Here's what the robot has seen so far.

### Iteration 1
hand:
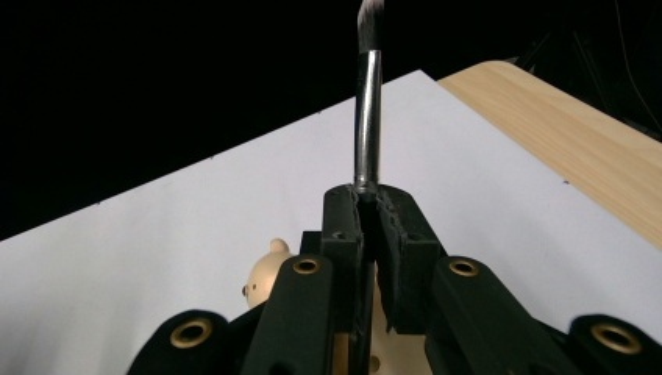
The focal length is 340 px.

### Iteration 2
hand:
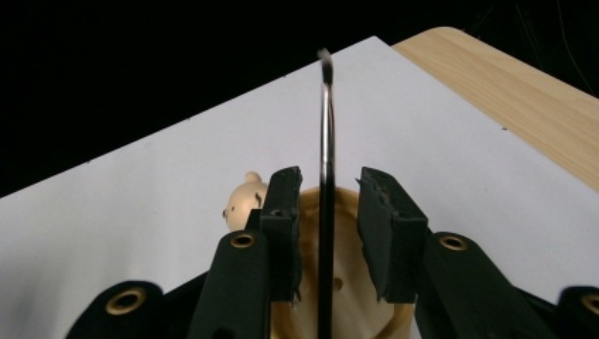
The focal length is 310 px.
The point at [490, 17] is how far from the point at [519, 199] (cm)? Approx. 112.2 centimetres.
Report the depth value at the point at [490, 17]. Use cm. Approx. 104.4 centimetres.
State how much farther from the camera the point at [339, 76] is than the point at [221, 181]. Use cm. Approx. 5.7 centimetres.
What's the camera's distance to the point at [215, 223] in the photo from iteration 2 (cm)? Approx. 25.6 centimetres.
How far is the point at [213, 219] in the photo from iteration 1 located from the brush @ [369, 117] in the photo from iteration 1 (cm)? Approx. 23.5 centimetres.
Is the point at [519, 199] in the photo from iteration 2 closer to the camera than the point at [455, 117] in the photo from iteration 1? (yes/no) Yes.
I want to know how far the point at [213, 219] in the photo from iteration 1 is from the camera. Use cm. Approx. 29.9 centimetres.
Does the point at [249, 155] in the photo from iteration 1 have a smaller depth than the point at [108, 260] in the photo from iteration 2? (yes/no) No.
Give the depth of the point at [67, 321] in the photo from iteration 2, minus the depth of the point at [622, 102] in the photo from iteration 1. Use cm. -82.1 centimetres.
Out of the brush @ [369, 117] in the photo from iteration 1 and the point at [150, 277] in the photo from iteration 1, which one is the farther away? The point at [150, 277] in the photo from iteration 1.
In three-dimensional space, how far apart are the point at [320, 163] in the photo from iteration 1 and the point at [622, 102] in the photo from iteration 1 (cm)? Approx. 120.3 centimetres.
